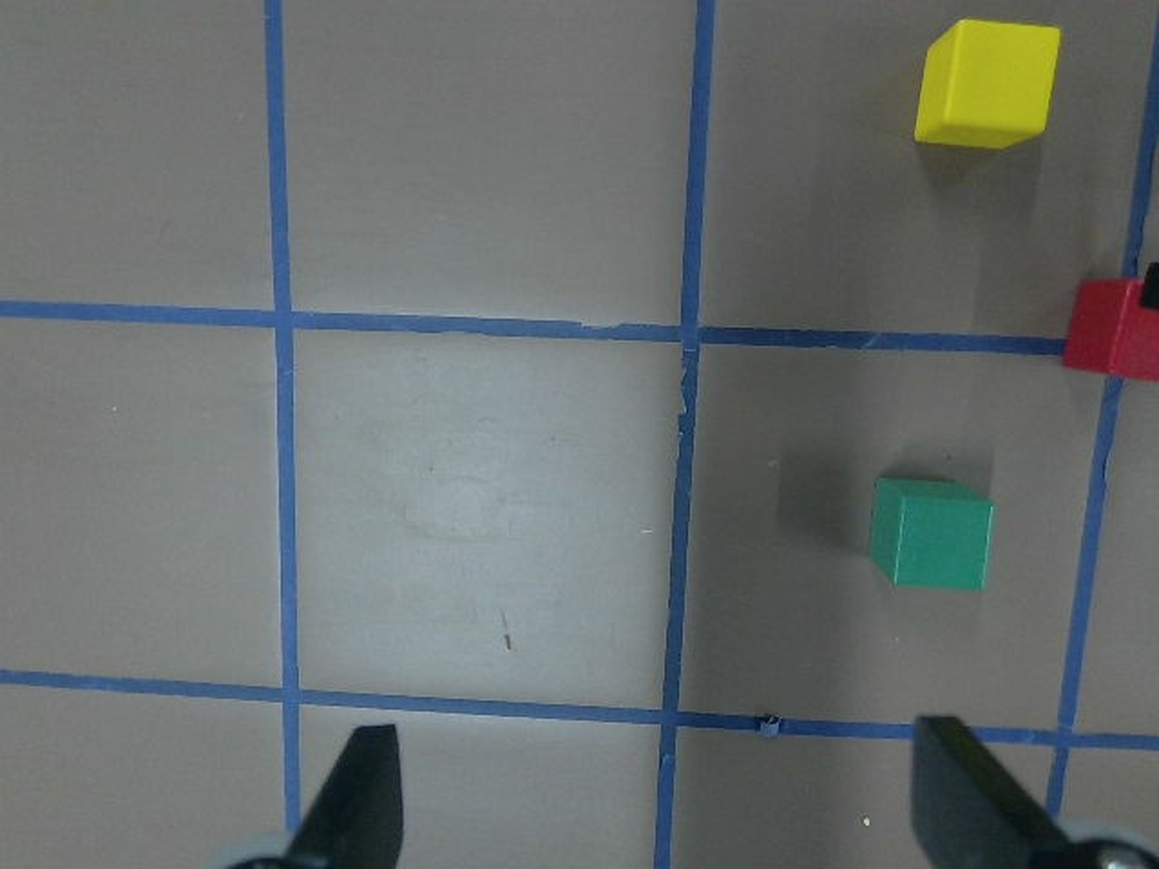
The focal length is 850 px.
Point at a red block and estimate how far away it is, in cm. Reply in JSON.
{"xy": [1112, 339], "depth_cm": 42.9}
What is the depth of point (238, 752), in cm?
55.3
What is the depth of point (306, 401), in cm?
50.3
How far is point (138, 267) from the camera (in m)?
0.491
